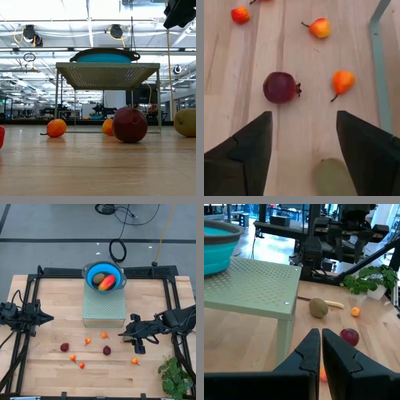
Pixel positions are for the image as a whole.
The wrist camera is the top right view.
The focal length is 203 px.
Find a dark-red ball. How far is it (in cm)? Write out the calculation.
Pixel: (281, 88)
Edge pixels: (282, 71), (282, 103)
Size in the image = 103 − 71 = 32 px
True size ≈ 4.4 cm
Depth = focal length × true size / size in the image = 203 × 4.4 / 32 = 27.9 cm
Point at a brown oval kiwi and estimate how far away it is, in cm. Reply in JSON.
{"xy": [333, 176], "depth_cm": 22.8}
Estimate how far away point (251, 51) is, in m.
0.341
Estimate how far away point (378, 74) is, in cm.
31.1
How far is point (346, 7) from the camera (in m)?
0.358
